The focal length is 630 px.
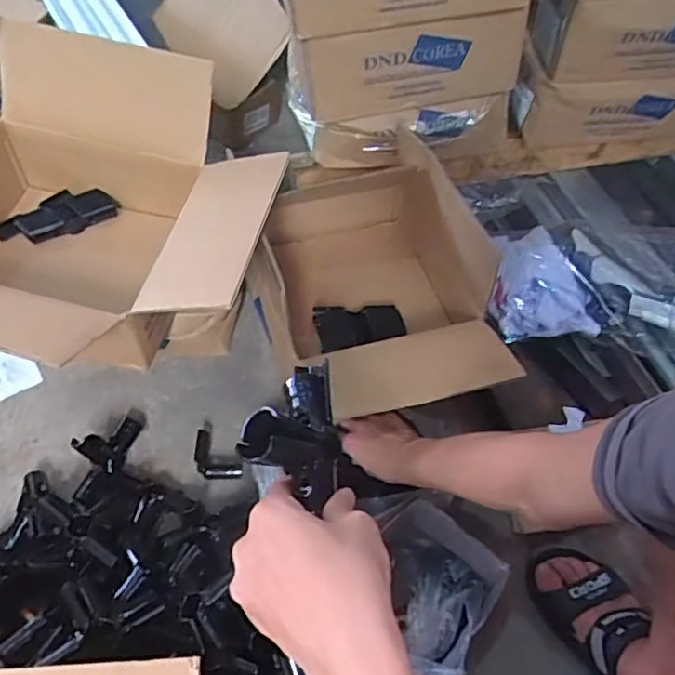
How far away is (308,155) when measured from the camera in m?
1.021

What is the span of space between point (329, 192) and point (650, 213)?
23.54 inches

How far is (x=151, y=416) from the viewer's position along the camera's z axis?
939 millimetres

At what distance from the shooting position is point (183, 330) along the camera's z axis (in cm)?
91.0

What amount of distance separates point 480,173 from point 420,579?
72.0 cm

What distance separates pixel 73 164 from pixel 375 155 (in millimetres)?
458

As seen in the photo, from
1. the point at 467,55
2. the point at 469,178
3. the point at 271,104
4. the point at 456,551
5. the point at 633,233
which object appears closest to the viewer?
the point at 456,551

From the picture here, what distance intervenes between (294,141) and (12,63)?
60.6cm

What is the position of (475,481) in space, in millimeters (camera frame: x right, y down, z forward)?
(133, 139, 605)

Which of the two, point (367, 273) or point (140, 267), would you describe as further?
point (367, 273)

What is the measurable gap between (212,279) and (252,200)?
13.0cm

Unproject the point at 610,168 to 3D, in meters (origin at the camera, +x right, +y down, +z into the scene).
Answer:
(0.538, -0.333, 1.236)

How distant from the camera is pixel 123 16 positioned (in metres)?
1.175

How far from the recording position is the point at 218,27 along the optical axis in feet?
4.440

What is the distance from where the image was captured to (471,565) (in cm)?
79.5

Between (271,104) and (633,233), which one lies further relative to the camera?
(271,104)

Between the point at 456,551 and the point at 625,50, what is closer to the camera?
the point at 456,551

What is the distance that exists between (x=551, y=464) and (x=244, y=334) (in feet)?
2.067

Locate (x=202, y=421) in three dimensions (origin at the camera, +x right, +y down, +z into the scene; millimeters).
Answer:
(-202, 126, 936)

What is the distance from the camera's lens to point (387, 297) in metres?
1.064

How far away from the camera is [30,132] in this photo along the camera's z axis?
2.925ft

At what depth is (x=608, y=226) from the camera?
3.398 ft

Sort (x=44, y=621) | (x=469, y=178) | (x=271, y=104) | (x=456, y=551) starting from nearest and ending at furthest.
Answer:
(x=44, y=621) → (x=456, y=551) → (x=469, y=178) → (x=271, y=104)
